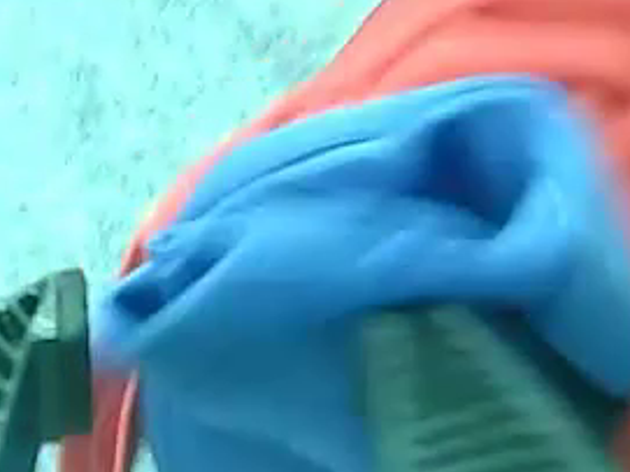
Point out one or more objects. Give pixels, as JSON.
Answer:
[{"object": "blue shirt", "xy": [345, 236]}]

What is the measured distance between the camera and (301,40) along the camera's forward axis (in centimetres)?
30.9

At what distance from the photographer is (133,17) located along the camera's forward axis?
32.5 centimetres

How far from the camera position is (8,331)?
12.0cm

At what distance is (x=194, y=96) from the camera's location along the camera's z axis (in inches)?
12.42

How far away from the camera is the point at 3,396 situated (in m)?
0.107

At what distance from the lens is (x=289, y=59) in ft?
1.014

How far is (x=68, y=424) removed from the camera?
125 mm
